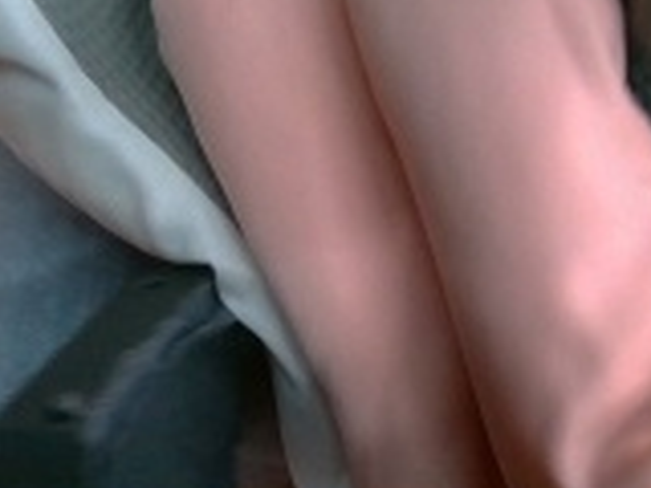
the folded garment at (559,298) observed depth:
2.5 in
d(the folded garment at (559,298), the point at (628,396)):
0.4 in
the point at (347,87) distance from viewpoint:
3.0 in
